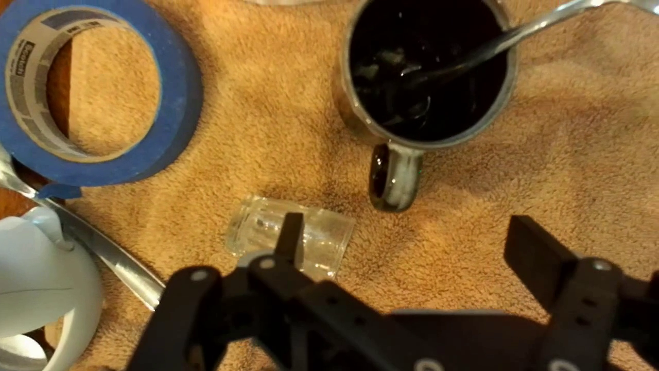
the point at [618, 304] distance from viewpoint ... 9.1 centimetres
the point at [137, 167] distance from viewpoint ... 20.3 centimetres
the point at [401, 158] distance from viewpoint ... 15.9 centimetres
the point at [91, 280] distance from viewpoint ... 21.5 centimetres
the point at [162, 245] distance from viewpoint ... 22.9 centimetres
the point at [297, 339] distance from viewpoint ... 9.7 centimetres
